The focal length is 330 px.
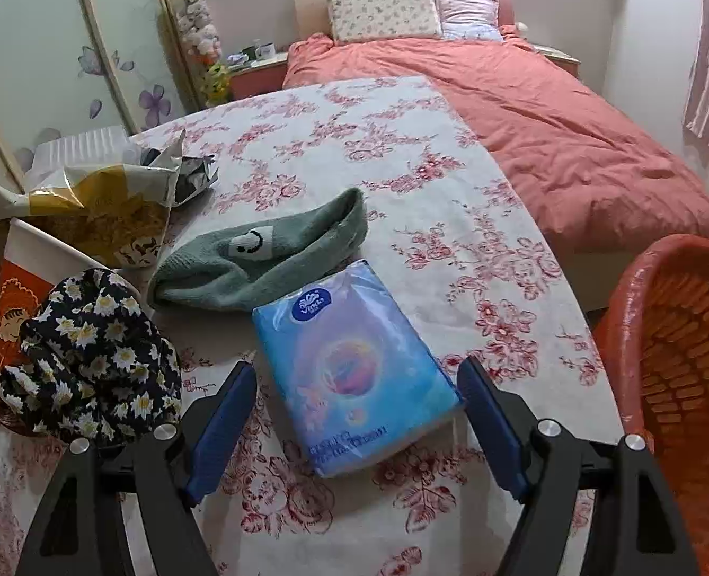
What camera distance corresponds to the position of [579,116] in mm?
808

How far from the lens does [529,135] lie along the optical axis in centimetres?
72.1

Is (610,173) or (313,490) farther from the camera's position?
(610,173)

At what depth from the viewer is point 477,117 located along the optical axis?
0.796 meters

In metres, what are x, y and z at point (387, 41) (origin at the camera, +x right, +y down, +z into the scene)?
(0.186, -1.427, 1.493)

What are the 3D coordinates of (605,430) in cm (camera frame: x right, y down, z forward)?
(10.4, 6.0, 9.7)

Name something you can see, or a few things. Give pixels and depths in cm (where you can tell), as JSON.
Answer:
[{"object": "bed", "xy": [546, 131], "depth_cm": 74.2}, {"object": "yellow snack bag", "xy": [95, 221], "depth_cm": 11.7}, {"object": "grey-green sock", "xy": [265, 258], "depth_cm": 14.8}, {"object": "table", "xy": [466, 189], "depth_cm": 19.3}, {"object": "blue tissue pack", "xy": [355, 369], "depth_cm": 10.8}, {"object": "orange basket", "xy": [705, 401]}]

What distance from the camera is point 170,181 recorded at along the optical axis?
138 millimetres

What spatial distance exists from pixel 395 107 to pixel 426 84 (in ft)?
0.291

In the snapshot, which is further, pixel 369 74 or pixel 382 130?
pixel 369 74

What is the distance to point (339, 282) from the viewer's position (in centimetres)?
13.2

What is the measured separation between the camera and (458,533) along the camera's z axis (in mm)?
86

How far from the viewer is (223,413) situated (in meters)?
0.087

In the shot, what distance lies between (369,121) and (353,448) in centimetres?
26.2

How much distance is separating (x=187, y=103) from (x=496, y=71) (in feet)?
6.595

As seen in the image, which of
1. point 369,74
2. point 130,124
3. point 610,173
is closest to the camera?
point 610,173

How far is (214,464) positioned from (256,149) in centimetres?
24.9

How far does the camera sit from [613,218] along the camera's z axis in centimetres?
51.1
